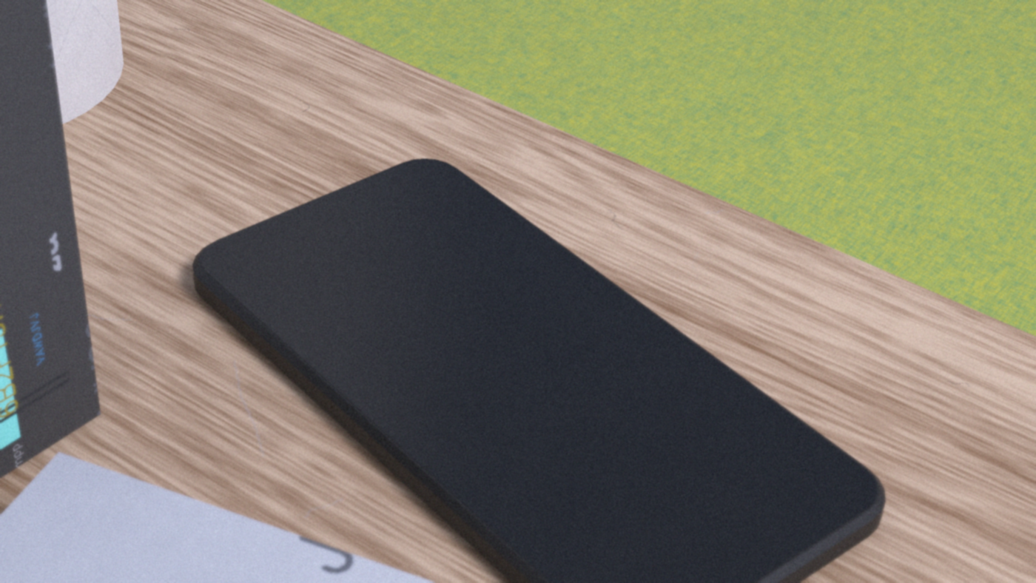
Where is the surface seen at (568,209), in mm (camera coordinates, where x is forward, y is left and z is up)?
(465, -13, 21)

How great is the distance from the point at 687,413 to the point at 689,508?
0.096ft

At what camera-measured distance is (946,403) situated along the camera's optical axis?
41.1 centimetres

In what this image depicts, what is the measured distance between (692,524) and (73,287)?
135 mm

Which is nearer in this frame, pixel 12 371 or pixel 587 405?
pixel 12 371

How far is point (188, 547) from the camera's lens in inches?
12.97

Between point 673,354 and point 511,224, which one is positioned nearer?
point 673,354

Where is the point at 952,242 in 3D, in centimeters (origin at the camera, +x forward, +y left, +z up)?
(207.2, -49.5, 5.6)

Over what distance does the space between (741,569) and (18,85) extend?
0.166m

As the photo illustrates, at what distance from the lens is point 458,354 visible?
1.328ft

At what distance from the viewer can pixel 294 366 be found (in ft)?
1.318

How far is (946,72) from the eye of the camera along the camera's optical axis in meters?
2.368

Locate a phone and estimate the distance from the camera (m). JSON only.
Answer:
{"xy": [533, 391], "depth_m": 0.396}

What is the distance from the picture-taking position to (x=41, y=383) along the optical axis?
0.376 meters

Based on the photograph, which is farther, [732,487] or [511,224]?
[511,224]

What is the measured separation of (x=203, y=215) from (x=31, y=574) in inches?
5.91

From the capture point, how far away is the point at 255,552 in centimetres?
32.9

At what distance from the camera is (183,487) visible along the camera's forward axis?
380 mm
